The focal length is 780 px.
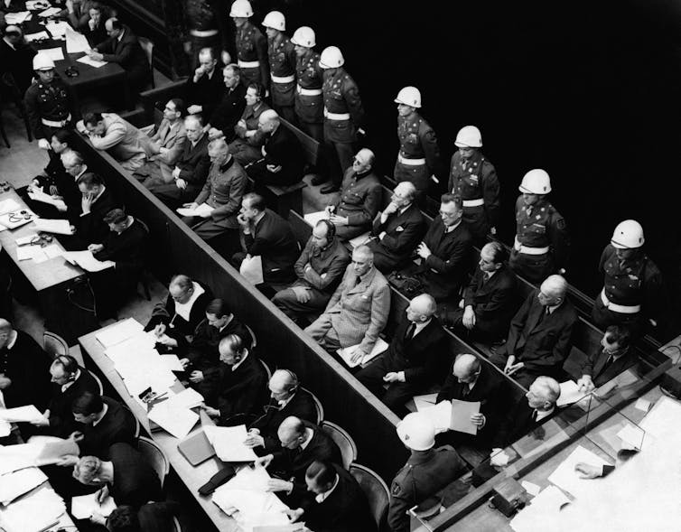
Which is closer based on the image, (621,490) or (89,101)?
(621,490)

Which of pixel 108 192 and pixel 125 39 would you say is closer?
pixel 108 192

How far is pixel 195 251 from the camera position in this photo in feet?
22.4

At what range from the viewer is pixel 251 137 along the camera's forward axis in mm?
8227

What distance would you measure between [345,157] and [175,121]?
187 cm

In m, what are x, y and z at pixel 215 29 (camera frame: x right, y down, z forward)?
(-1.60, -3.02, 10.00)

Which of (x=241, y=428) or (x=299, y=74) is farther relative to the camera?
(x=299, y=74)

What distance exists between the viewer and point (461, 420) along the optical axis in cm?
521

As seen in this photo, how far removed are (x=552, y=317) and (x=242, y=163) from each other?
12.9 feet

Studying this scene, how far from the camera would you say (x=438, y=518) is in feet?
12.2

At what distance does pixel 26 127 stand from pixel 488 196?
6154 millimetres

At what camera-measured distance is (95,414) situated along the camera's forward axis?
5.18m

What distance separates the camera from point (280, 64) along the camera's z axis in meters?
8.62

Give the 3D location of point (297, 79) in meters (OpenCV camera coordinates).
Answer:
(-0.46, -2.02, 8.47)

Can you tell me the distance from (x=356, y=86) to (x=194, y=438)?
4.11 metres

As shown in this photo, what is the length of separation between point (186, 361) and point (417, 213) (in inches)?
91.2

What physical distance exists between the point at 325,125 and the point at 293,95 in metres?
0.75

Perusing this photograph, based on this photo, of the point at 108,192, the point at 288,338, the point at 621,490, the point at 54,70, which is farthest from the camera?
the point at 54,70

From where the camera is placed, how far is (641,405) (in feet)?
13.8

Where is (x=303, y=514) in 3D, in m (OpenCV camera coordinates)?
(-0.22, 1.46, 4.59)

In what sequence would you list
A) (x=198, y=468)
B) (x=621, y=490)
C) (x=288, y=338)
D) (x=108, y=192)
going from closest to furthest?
(x=621, y=490) < (x=198, y=468) < (x=288, y=338) < (x=108, y=192)

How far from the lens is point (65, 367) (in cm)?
540

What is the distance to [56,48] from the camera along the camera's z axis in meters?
10.1
